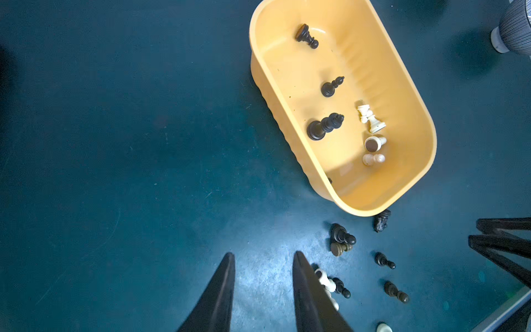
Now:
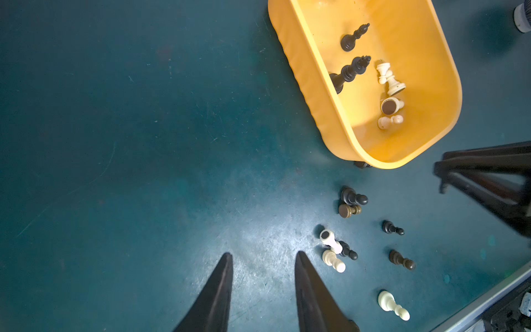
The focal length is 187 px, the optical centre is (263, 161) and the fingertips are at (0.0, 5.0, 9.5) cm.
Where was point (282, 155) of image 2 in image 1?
[273, 201]
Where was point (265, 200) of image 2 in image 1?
[259, 246]
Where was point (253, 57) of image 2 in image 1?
[240, 114]
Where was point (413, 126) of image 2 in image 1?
[396, 163]
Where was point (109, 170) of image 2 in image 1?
[116, 233]
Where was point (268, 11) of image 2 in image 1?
[251, 73]
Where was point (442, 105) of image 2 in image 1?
[419, 146]
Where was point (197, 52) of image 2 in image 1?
[190, 117]
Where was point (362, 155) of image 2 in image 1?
[340, 205]
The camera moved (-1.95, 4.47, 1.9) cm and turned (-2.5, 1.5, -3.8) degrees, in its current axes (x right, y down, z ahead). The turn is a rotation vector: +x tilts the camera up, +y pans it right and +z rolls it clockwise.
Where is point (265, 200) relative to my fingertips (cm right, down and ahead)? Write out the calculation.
Same point in image 1: (259, 246)
Lens distortion: small, but non-square pixels can throw off triangulation
Depth ≈ 21.3 cm
Right of the camera ≈ 0.3 cm
Down from the camera ≈ 4.2 cm
From the fingertips = (right, down, depth) - fingertips = (0.3, 4.2, 21.3) - (0.0, 5.0, 9.5) = (0.3, -0.8, 11.8) cm
Is that point where the fingertips would close? no
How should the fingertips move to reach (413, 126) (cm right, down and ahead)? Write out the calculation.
Same point in image 1: (396, 163)
Lens distortion: small
With the camera's turn undone = (396, 163) rotated by (2.5, -1.5, 3.8) degrees = (389, 163)
Shift in y = 163 - 126 = 37 px
Pixels from centre = 163 - 161 = 2 px
Depth = (focal length · move down - pixels from centre · move ahead) / shift = (187 · 4.47 - 2 · 1.9) / 37 = (835.89 - 3.8) / 37 = 832.09 / 37 = 22.5 cm
Right of the camera ≈ 18.2 cm
Down from the camera ≈ -4.0 cm
From the fingertips = (right, down, depth) - fingertips = (18.2, -4.0, 22.5) - (0.0, 5.0, 9.5) = (18.2, -9.0, 13.0) cm
Is that point where the fingertips would close? no
